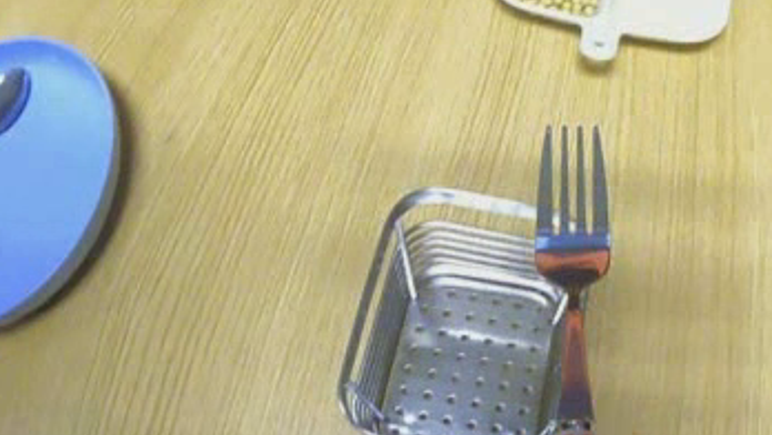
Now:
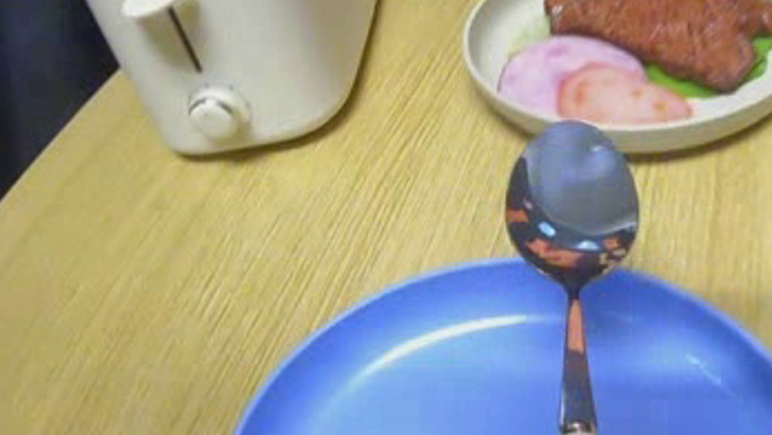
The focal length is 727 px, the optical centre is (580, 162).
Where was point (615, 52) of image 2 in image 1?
out of view
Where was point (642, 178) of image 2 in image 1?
out of view
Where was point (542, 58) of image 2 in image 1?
out of view
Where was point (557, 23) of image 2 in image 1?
out of view
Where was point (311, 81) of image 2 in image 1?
out of view
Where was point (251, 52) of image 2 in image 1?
out of view
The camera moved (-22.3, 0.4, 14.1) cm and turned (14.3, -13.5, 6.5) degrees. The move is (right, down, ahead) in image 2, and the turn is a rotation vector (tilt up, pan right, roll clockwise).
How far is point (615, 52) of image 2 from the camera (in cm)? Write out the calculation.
In image 1: out of view, so can't triangulate
Depth by eye ≈ 39.9 cm
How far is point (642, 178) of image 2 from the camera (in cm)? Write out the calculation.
In image 1: out of view, so can't triangulate
Depth by eye ≈ 34.5 cm
